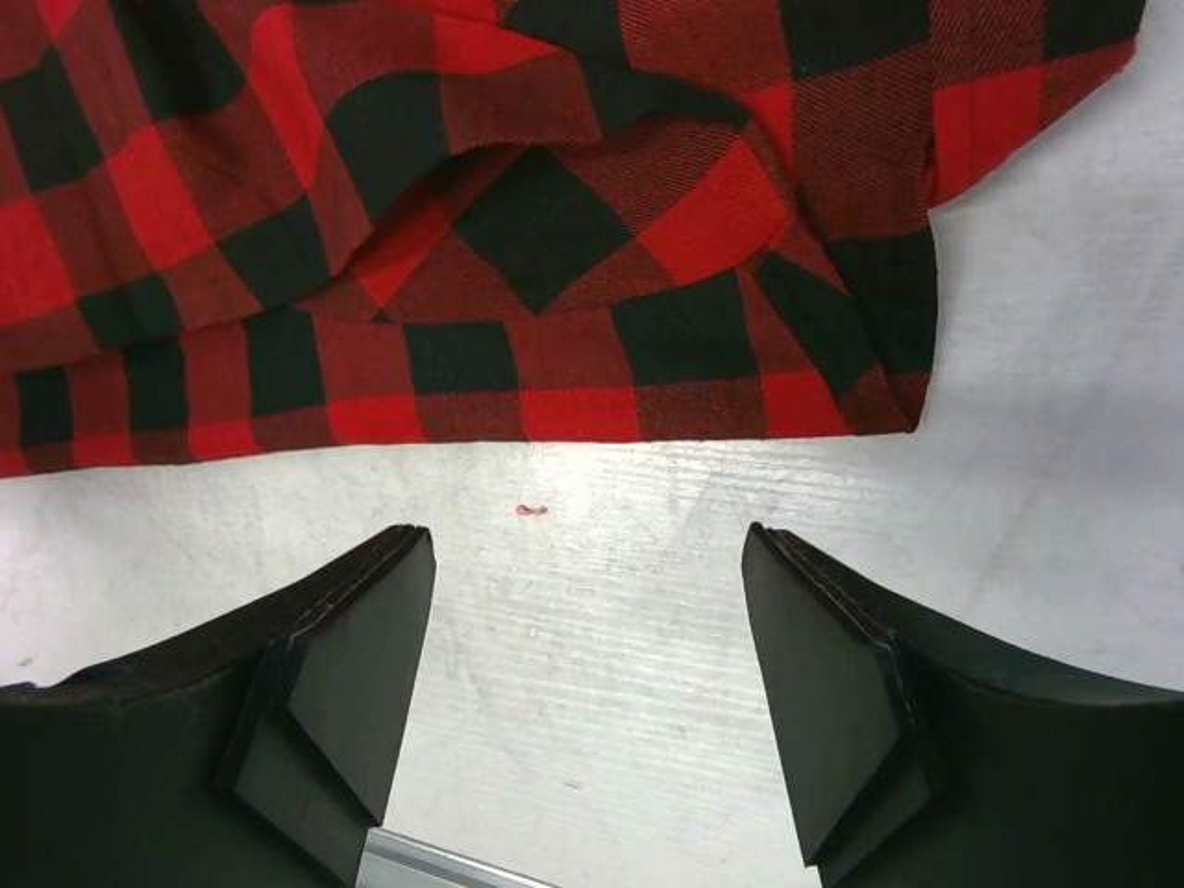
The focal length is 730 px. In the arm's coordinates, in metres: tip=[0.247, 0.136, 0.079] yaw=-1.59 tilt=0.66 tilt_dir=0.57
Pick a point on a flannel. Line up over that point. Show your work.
Flannel: at (315, 222)
Where the gripper would land: (679, 428)
Gap right in the image ≈ -0.121 m
Gap up in the image ≈ 0.056 m
Image right, in the arm's axes = (cos(yaw), sin(yaw)) = (cos(-1.59), sin(-1.59)) = (-0.019, -1.000)
Image up, in the arm's axes = (-sin(yaw), cos(yaw)) = (1.000, -0.019)
Move = gap right * image right + gap up * image up = -0.121 * (-0.019, -1.000) + 0.056 * (1.000, -0.019) = (0.058, 0.120) m
Target = tip + move = (0.247, 0.136) + (0.058, 0.120) = (0.305, 0.256) m
Distance to move = sqrt(0.058^2 + 0.120^2) = 0.133 m
Already lined up (within 0.02 m)? 0.133 >= 0.02, so no
